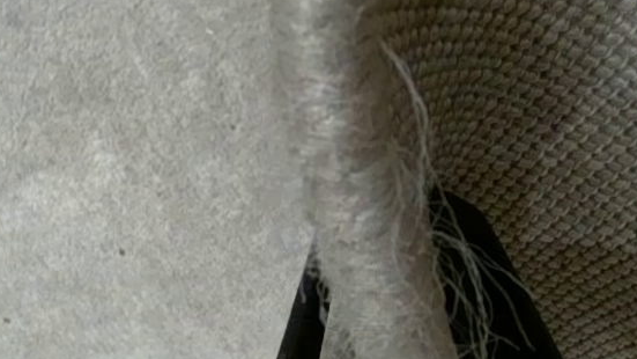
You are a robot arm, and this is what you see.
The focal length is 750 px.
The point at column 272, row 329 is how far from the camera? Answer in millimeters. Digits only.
361
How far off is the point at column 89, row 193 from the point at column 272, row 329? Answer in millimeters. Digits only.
106
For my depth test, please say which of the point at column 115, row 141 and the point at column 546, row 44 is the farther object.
point at column 115, row 141
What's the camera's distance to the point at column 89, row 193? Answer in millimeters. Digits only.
344
